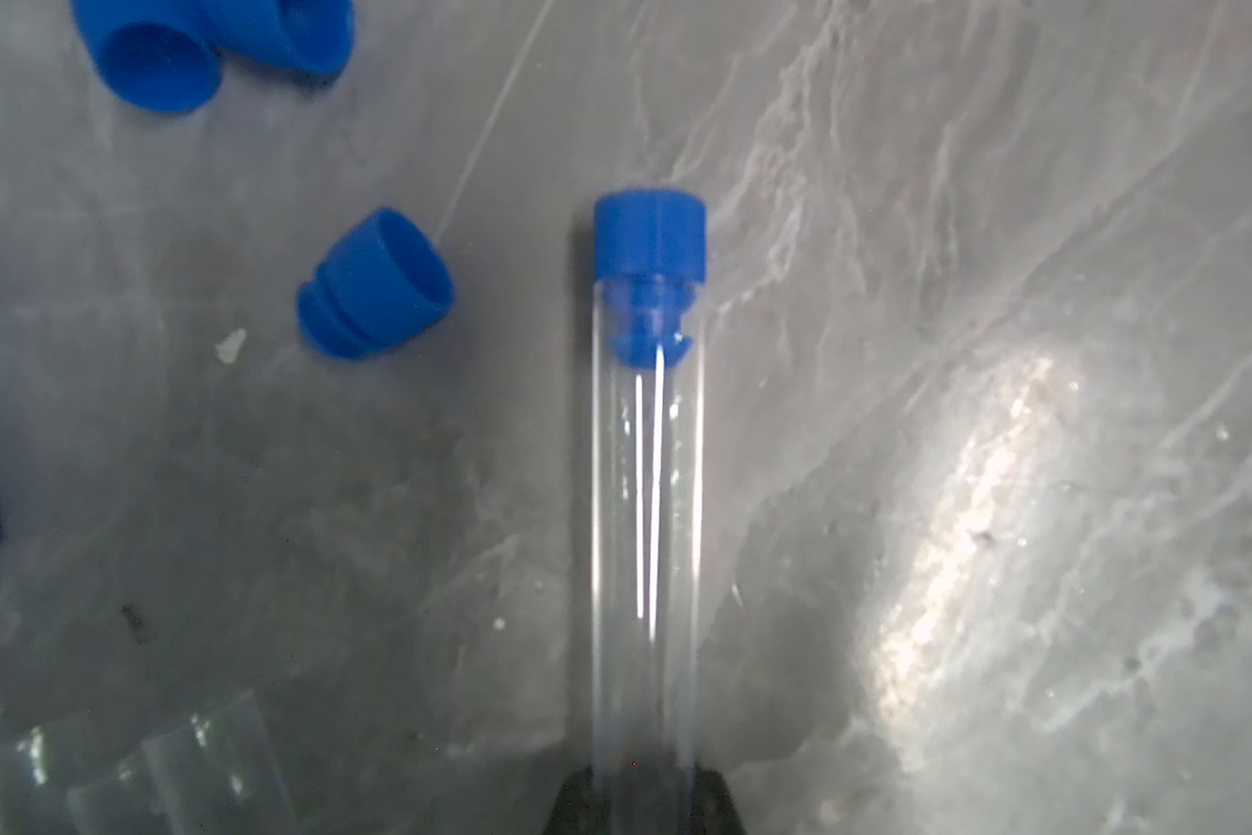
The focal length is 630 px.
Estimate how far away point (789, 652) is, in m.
0.097
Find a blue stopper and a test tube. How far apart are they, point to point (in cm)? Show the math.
Blue stopper: at (154, 60), depth ~ 9.6 cm
Test tube: at (650, 221), depth ~ 8.8 cm
Difference in the image plane ~ 7.9 cm
Depth difference = 9.6 - 8.8 = 0.8 cm
Distance = sqrt(difference in the image plane**2 + depth difference**2) = sqrt(7.9**2 + 0.8**2) = 7.9 cm
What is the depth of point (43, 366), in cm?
10.7
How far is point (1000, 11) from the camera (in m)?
0.089
